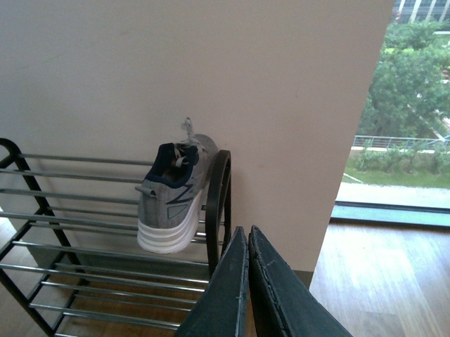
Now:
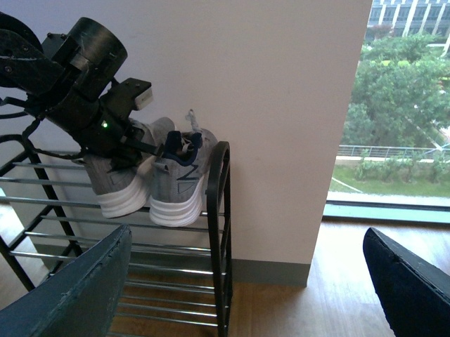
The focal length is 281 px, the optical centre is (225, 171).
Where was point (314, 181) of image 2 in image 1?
[319, 190]
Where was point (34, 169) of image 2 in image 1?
[22, 176]
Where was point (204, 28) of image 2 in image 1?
[201, 26]
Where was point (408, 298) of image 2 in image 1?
on the gripper
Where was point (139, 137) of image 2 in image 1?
moved
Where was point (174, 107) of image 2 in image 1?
[168, 112]
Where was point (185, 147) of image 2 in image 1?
[180, 160]
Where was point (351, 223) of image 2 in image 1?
[355, 225]
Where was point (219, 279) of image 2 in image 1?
hidden
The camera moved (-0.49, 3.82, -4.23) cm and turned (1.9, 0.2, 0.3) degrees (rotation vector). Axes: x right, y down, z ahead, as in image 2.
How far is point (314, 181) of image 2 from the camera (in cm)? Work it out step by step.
Same point in image 1: (319, 190)
Lens distortion: small
Without the rotation = (319, 190) rotated by (-1.9, -0.2, -0.3) degrees = (318, 199)
Parallax in y = 199 − 181 = 18 px
Pixels from centre = 199 − 171 = 28 px
Depth = (focal length × move down − pixels from centre × move ahead) / parallax = (281 × 3.82 − 28 × (-4.23)) / 18 = (1073.42 − (-118.44)) / 18 = 1191.86 / 18 = 66.2 cm
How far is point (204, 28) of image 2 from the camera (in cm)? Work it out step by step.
Same point in image 1: (201, 26)
Lens distortion: small
Without the rotation = (201, 26) rotated by (-1.9, -0.2, -0.3) degrees = (200, 38)
Parallax in y = 38 − 28 = 10 px
Pixels from centre = 38 − 171 = -133 px
Depth = (focal length × move down − pixels from centre × move ahead) / parallax = (281 × 3.82 − (-133) × (-4.23)) / 10 = (1073.42 − 562.59) / 10 = 510.83 / 10 = 51.1 cm
